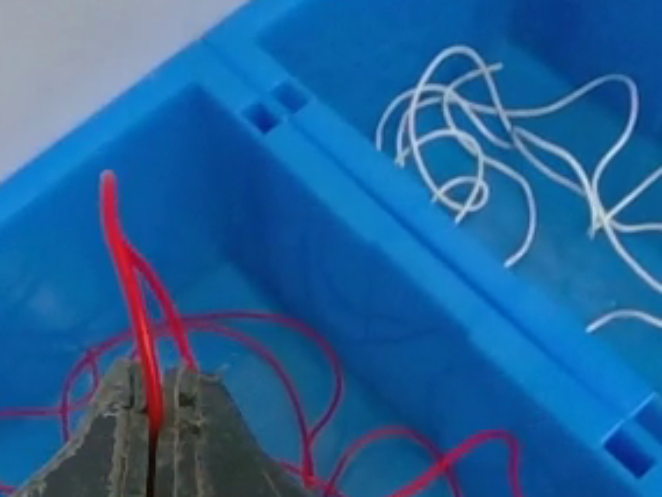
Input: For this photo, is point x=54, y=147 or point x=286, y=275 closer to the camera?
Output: point x=54, y=147
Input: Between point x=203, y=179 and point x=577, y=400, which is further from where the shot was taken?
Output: point x=203, y=179
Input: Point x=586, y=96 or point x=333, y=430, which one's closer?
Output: point x=333, y=430
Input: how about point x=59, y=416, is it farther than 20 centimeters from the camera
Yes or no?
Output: yes
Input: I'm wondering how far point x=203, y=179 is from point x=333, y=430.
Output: 10.0 centimeters
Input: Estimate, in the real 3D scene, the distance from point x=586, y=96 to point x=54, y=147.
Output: 22.7 centimeters
